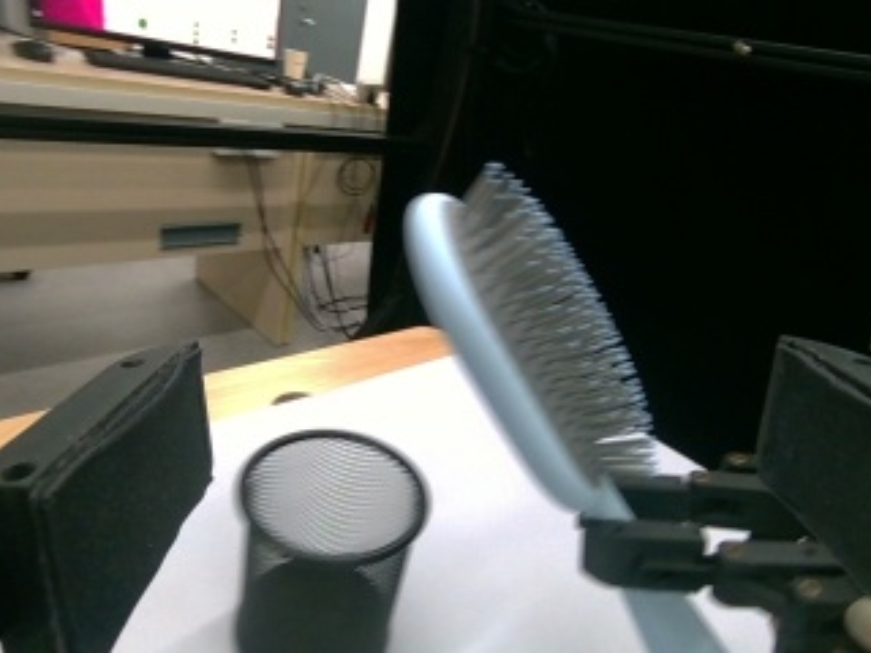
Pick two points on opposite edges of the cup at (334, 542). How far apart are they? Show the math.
Physical size ≈ 6.8 cm
Edge pixels: (249, 539), (410, 545)
Size in pixels = sqrt((410 - 249)^2 + (545 - 539)^2) = 161 px
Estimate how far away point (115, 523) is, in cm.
6.8
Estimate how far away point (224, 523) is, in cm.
37.0
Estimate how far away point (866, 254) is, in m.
0.978
